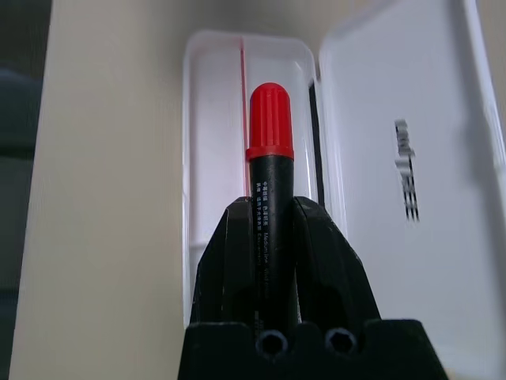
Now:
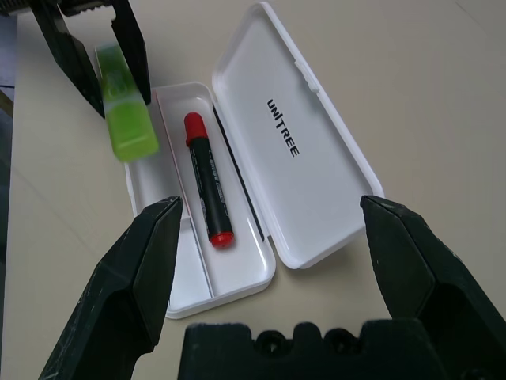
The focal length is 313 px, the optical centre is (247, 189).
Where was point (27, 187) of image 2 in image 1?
[58, 142]
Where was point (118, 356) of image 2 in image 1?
on the gripper
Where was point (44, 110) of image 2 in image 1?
[92, 29]
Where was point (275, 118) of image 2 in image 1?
[400, 151]
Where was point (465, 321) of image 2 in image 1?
on the gripper
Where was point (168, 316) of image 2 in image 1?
hidden
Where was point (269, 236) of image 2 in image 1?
hidden
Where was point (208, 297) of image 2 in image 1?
hidden
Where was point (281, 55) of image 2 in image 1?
[453, 66]
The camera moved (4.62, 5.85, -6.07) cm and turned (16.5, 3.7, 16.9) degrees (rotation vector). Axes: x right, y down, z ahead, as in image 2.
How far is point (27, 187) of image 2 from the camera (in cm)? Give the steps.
Match in image 1: (58, 142)
Lens distortion: small
Without the rotation = (58, 142) rotated by (-16.5, -3.7, -16.9) degrees = (32, 296)
Parallax in y = 296 - 187 = 109 px
Pixels from centre = 296 - 189 = 107 px
Depth = (focal length * move down - pixels from centre * move ahead) / parallax = (313 * 5.85 - 107 * (-6.07)) / 109 = (1831.05 - (-649.49)) / 109 = 2480.54 / 109 = 22.8 cm
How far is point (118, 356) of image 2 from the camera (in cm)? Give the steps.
Match in image 1: it moves with the camera, so can't triangulate
Depth by eye ≈ 7.6 cm
